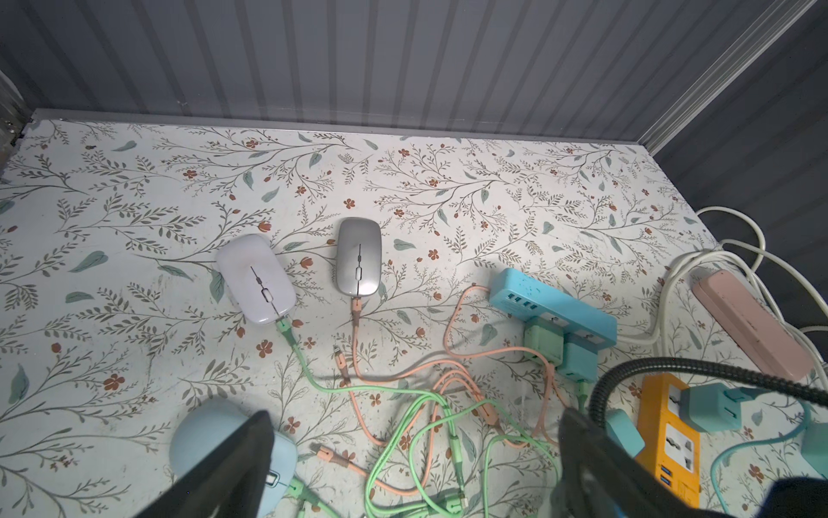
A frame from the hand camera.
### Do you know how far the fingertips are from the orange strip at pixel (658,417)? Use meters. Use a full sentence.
Distance from the claw tips to the orange strip at pixel (658,417) is estimated at 0.395 m.

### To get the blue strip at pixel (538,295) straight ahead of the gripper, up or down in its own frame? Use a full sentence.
In the gripper's frame, the vertical direction toward the blue strip at pixel (538,295) is down.

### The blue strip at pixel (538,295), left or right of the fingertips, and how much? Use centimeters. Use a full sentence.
For the fingers to line up with the blue strip at pixel (538,295), the hand should shift 15.2 cm to the right.

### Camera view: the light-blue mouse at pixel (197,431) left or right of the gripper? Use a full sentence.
In the photo, the light-blue mouse at pixel (197,431) is found to the left of the gripper.

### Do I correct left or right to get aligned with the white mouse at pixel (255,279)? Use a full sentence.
Compared with the jaws, the white mouse at pixel (255,279) is off to the left.

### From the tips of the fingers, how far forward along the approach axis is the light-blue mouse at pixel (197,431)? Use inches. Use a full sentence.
The fingertips would draw level with the light-blue mouse at pixel (197,431) after a forward move of 3.8 in.

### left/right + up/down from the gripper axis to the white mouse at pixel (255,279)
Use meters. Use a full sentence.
In gripper coordinates, pointing the fingers straight at the white mouse at pixel (255,279) calls for a shift of 0.174 m to the left and 0.075 m down.

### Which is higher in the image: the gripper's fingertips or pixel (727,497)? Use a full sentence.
The gripper's fingertips are higher in the image.

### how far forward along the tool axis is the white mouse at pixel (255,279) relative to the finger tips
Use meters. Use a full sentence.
Only counting the approach direction, the white mouse at pixel (255,279) is forward of the fingertip plane by 0.213 m.

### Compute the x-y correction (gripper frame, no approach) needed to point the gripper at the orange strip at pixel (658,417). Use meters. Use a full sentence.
Aligning the claw with the orange strip at pixel (658,417) in the gripper's own frame takes 0.286 m to the right and 0.220 m down.

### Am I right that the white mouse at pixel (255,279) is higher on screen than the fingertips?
Yes.

